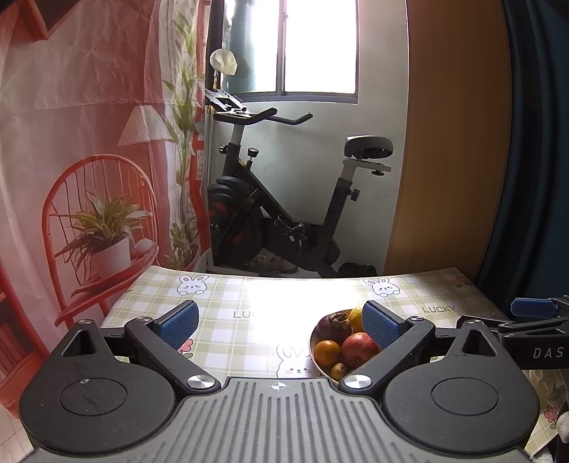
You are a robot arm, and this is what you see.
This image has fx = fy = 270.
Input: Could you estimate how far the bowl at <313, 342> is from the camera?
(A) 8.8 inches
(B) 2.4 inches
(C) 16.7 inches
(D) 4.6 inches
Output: C
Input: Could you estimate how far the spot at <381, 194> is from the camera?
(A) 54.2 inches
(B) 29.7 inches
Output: A
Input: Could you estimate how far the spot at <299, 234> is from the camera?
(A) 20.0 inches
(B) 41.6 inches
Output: B
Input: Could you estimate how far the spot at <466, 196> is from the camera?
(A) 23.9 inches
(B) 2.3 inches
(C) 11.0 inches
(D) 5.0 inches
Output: A
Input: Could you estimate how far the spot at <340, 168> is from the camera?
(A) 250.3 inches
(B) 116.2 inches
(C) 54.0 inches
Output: C
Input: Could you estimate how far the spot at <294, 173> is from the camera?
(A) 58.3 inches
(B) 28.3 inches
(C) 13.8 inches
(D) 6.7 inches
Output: A
